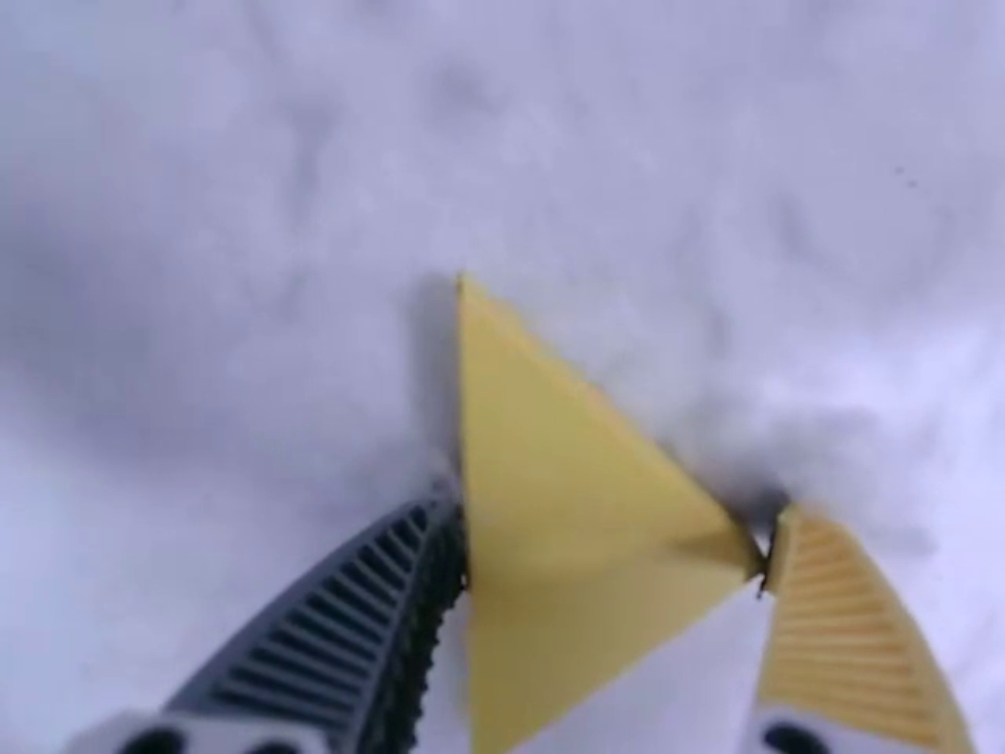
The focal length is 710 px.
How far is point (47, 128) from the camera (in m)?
0.09
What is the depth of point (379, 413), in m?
0.10
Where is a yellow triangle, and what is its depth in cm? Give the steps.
Pixel: (602, 550)
Opposite edges: (466, 516), (720, 508)
Span in pixels = √((720 - 466)² + (516 - 508)²) = 254 px
True span ≈ 3.8 cm
Depth = focal length · true span / span in pixels = 710 · 3.8 / 254 = 10.6 cm
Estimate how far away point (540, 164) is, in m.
0.09
